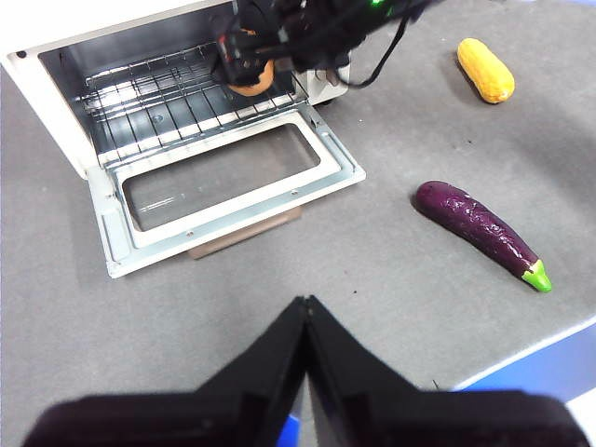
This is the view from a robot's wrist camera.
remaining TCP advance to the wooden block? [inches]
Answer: 13.8 inches.
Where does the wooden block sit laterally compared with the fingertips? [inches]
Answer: 3.0 inches to the left.
